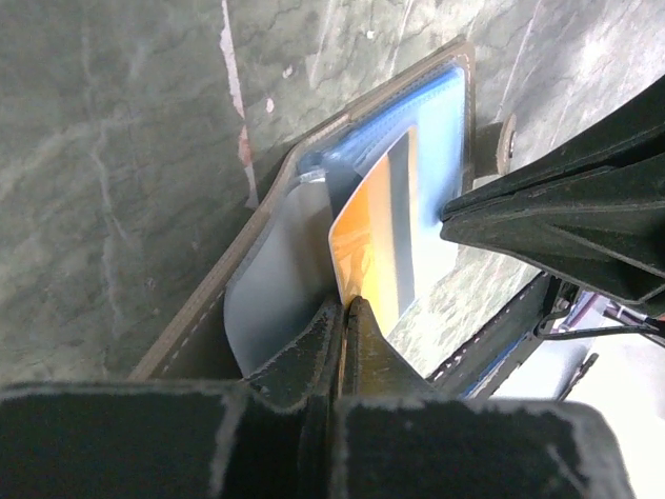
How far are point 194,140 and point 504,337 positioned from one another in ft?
1.037

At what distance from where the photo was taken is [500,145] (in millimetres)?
181

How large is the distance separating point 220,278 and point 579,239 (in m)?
0.118

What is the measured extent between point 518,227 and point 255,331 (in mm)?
96

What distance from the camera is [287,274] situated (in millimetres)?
137

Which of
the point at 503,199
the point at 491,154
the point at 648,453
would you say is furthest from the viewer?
the point at 648,453

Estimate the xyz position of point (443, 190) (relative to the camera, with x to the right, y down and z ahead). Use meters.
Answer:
(0.043, -0.023, 0.172)

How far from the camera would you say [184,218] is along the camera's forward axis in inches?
4.41

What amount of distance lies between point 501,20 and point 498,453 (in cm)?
17.2

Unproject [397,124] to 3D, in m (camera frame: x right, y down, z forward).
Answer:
(0.020, -0.039, 0.140)

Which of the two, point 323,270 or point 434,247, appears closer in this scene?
point 323,270

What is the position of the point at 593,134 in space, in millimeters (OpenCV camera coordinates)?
(85, -38, 141)

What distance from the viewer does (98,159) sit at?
0.093m

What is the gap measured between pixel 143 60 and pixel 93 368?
0.073m

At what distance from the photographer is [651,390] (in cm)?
94.4

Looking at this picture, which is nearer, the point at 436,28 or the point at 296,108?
the point at 296,108

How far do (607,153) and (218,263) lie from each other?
0.122 meters

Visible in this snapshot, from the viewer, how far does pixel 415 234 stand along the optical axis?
0.170 meters

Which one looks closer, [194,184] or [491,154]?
[194,184]

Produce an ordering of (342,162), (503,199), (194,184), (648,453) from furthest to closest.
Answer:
(648,453), (503,199), (342,162), (194,184)

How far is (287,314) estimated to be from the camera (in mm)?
144

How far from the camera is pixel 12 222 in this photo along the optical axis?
8.8cm

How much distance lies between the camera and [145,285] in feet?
0.371
